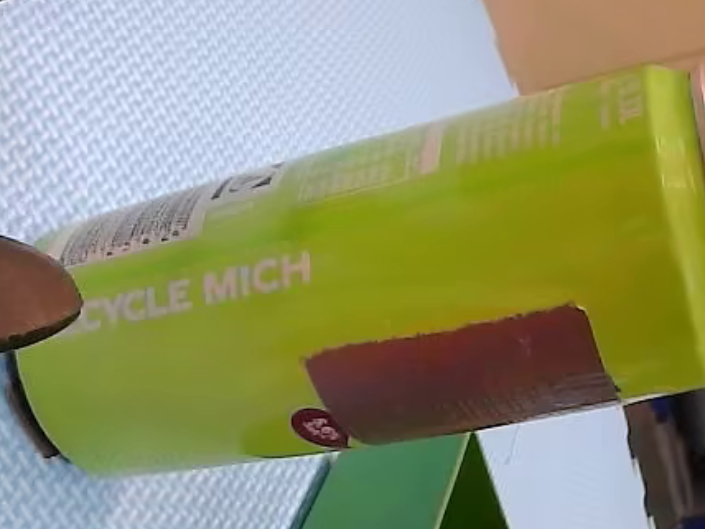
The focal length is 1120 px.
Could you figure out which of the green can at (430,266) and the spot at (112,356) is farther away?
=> The spot at (112,356).
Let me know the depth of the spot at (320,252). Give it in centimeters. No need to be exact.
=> 19 centimeters.
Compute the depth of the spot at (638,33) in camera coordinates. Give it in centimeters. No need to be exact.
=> 254 centimeters.
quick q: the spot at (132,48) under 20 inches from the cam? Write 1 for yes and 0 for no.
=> 1
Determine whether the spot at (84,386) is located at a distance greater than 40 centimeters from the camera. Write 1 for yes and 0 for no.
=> 0
